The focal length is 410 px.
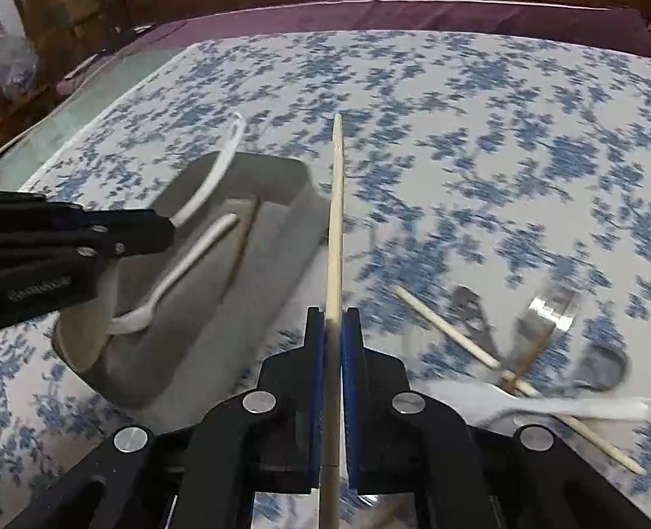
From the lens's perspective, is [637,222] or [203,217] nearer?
[637,222]

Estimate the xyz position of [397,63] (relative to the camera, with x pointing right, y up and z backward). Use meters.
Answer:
(0.094, 0.260, -0.482)

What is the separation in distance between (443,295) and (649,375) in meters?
0.148

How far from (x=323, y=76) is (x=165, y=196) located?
0.298m

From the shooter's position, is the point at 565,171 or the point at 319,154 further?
the point at 319,154

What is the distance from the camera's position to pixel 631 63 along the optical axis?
0.390m

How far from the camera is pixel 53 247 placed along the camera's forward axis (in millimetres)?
126

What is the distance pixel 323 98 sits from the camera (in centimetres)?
45.7

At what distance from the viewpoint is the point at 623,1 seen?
2.346 feet

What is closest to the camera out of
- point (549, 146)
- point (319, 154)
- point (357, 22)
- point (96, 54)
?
point (549, 146)

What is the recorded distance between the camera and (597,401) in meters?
0.187

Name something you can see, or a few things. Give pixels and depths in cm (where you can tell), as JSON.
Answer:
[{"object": "pale chopstick", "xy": [333, 278]}, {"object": "fork", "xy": [545, 325], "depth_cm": 22.7}]

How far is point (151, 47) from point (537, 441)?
159.9 centimetres

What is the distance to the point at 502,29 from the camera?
745mm

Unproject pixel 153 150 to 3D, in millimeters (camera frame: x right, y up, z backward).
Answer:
(-220, 140, -474)

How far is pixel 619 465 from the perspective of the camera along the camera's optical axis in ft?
0.525

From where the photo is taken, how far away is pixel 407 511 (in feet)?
0.597

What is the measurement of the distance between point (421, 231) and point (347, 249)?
56 millimetres
